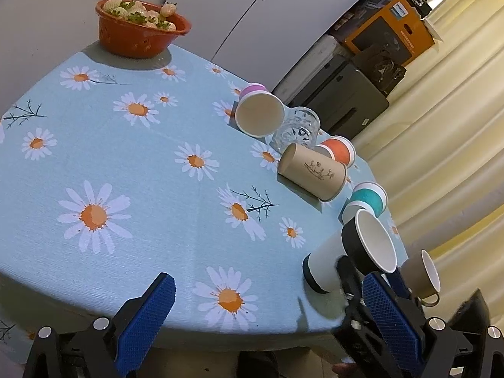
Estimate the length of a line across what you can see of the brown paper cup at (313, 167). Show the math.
True size: about 5.6 cm
Edge pixels: (303, 188), (320, 154)
Size in the image = sqrt((320 - 303)^2 + (188 - 154)^2) = 38 px
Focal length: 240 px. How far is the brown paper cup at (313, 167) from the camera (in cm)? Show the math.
Distance from the camera = focal length * true size / size in the image = 240 * 5.6 / 38 = 35.4 cm
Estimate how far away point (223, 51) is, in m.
1.292
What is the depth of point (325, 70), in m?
1.200
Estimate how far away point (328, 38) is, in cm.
122.0
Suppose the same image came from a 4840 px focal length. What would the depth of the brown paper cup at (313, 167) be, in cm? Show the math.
Distance from the camera = focal length * true size / size in the image = 4840 * 5.6 / 38 = 713.3 cm
